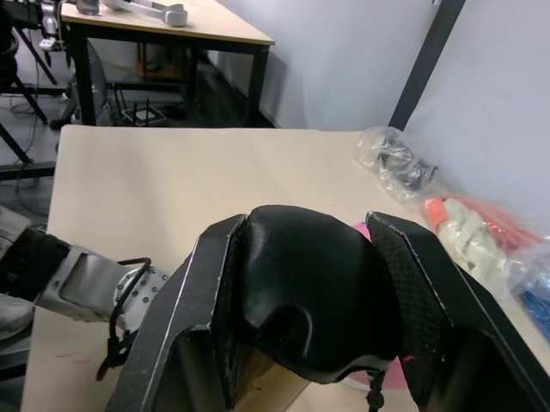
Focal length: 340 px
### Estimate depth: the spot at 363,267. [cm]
7.8 cm

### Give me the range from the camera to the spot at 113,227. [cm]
50.0 cm

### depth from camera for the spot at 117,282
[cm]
31.6 cm

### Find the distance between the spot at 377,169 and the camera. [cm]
77.7 cm

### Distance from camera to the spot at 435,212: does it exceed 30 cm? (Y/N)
Y

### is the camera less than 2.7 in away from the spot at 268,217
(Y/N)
N

